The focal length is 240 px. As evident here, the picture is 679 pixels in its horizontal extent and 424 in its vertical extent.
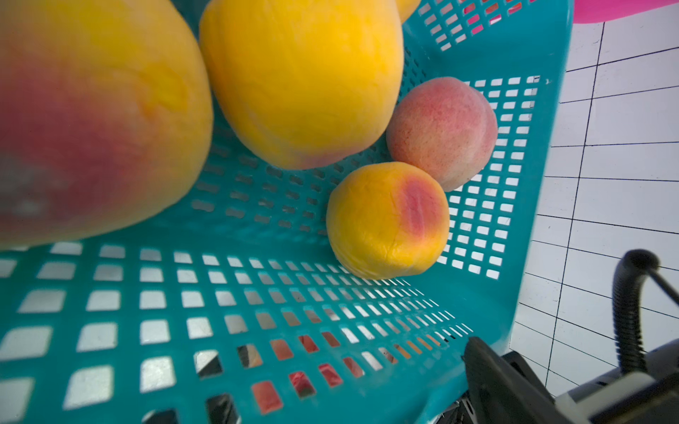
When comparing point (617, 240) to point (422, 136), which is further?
point (617, 240)

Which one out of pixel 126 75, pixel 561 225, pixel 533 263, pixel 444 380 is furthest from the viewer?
pixel 533 263

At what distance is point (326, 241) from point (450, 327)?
0.09 m

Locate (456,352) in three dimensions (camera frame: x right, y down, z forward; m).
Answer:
(0.058, 0.070, 0.127)

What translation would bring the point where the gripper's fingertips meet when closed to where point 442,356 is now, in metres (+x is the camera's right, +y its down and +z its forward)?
(0.048, 0.018, 0.026)

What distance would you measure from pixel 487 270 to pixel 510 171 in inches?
3.03

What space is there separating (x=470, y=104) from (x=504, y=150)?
0.255 feet

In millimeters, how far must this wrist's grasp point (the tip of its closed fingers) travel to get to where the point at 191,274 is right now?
69

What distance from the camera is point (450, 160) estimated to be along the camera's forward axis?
149 mm

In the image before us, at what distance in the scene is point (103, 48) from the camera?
0.172ft

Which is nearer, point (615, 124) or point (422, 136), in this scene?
point (422, 136)

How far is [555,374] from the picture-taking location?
1.877 feet

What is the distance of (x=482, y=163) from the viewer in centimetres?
15.8

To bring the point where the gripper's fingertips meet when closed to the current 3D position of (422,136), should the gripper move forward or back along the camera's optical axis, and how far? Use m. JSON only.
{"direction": "forward", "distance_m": 0.054}

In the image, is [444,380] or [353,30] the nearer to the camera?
[353,30]

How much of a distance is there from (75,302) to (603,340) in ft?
2.58

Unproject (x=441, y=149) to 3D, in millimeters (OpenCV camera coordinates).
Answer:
(58, -36, 147)

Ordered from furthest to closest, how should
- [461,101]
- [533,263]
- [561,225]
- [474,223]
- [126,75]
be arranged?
[533,263], [561,225], [474,223], [461,101], [126,75]

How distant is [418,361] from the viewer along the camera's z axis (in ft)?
0.37

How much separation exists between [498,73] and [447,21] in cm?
6.0

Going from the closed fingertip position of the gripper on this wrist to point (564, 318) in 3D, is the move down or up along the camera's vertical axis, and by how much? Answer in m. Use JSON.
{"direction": "down", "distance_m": 0.175}

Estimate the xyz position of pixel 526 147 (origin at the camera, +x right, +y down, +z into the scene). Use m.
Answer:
(0.140, -0.048, 0.187)

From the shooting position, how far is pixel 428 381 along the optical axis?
102 millimetres

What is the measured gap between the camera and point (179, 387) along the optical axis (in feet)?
0.21

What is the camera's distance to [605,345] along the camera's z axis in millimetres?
498

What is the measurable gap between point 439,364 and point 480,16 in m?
0.23

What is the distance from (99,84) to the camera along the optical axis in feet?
0.17
